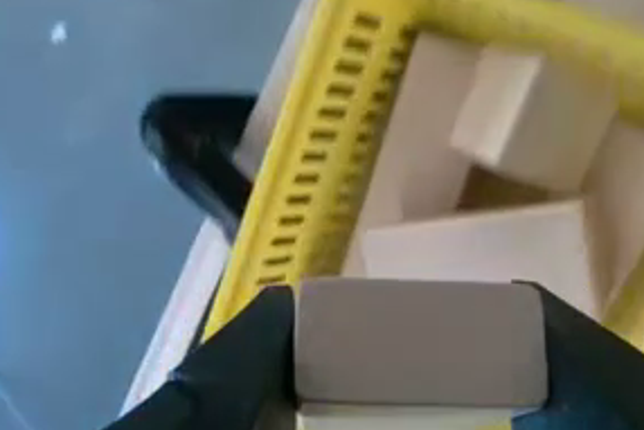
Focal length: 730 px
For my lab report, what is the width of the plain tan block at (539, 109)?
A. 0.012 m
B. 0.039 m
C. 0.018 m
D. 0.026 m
B
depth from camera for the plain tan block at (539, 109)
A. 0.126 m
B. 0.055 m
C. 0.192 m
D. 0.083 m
C
